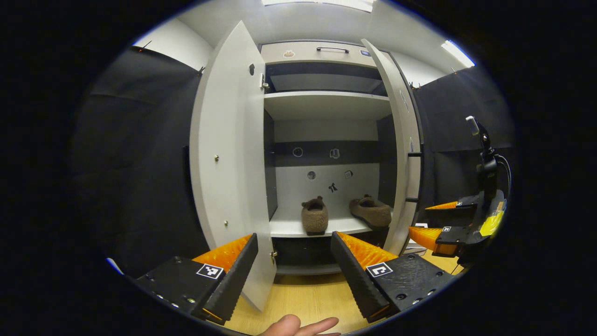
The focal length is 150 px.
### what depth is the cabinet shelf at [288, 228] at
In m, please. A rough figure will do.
The camera is 0.45 metres from the cabinet shelf at [288, 228].

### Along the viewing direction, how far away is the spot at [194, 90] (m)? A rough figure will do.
0.67 metres or so.

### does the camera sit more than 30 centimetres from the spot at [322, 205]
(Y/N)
Y

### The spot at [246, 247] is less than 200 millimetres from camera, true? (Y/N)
Y

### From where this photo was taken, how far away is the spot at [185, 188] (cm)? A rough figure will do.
64 centimetres, roughly.

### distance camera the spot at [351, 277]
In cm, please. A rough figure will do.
8 centimetres from the camera.

